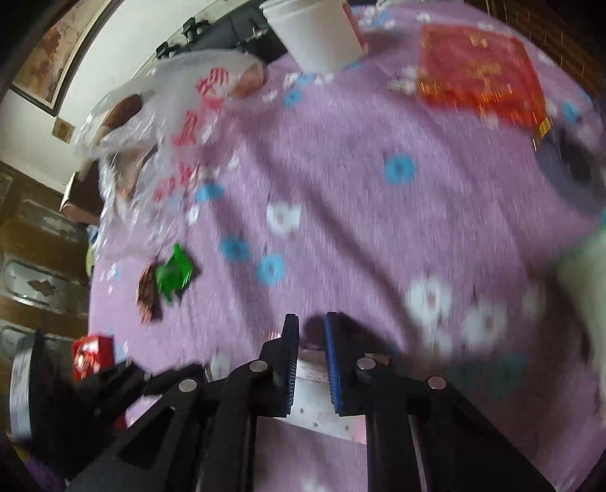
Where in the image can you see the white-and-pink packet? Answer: (311, 382)
